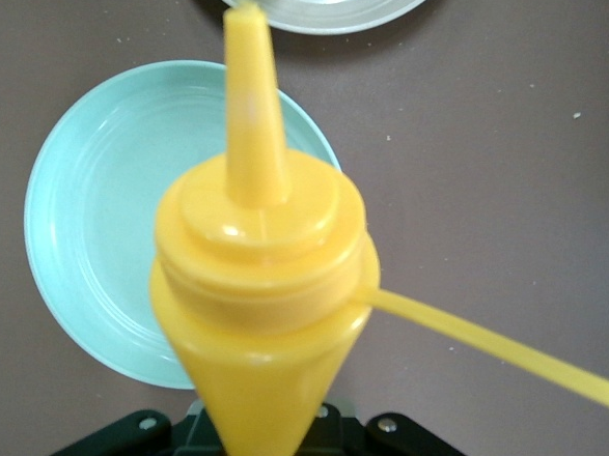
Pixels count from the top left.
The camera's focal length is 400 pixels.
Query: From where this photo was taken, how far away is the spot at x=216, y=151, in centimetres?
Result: ~25.9 centimeters.
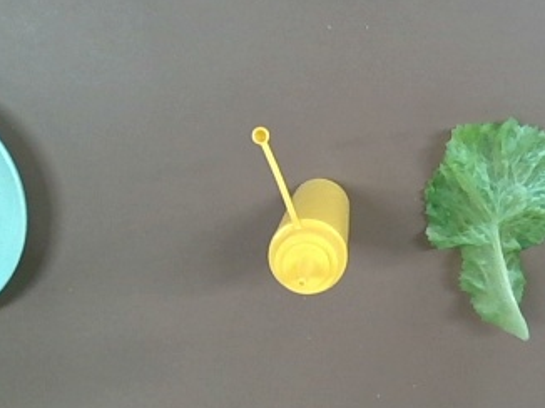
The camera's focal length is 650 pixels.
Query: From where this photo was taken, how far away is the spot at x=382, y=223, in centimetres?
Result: ~52.2 centimeters.
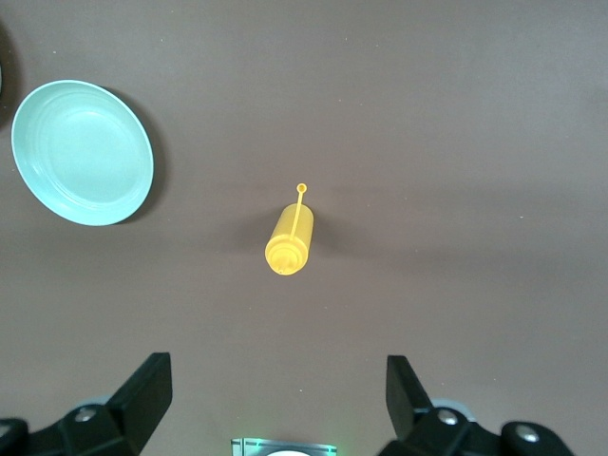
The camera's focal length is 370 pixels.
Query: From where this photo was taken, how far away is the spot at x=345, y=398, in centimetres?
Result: ~63.8 centimeters.
